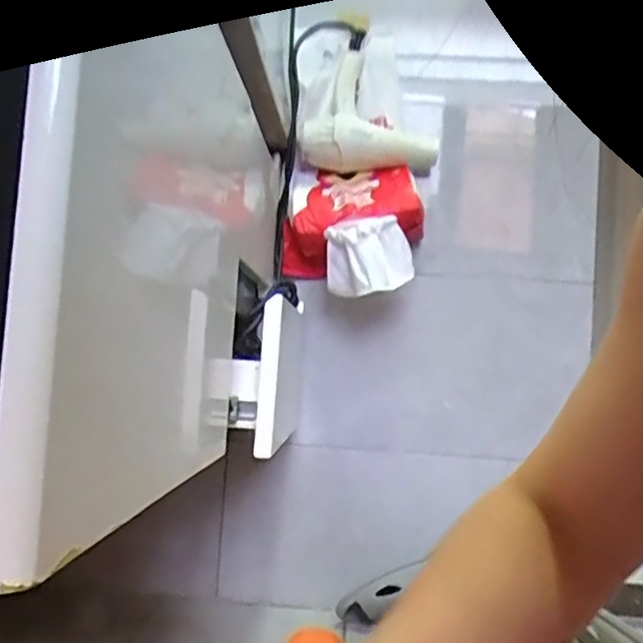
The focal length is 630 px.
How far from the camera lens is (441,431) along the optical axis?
1.05 metres

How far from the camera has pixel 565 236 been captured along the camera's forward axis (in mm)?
1099

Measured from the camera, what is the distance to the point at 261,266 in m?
1.05

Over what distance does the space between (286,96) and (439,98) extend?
0.29m

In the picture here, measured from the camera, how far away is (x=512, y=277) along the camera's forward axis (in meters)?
1.09

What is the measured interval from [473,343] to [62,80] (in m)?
0.87

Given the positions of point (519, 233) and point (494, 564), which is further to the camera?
point (519, 233)

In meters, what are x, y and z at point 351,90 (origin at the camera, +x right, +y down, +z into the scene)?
(0.054, -0.413, 1.124)

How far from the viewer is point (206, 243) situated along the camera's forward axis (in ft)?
3.85

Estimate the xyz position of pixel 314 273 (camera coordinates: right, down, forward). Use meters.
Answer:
(-0.012, -0.081, 1.054)

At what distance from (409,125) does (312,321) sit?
0.40 metres

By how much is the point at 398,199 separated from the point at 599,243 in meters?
0.36

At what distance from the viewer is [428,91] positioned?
1169 millimetres

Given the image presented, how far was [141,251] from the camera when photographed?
3.018 ft

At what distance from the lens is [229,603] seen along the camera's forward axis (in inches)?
39.60

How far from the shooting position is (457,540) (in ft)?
1.13

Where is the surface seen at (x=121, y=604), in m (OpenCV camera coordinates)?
(-0.298, 0.422, 0.936)

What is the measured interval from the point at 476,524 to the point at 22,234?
0.28 m

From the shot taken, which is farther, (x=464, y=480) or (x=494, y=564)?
(x=464, y=480)

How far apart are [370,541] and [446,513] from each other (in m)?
0.13
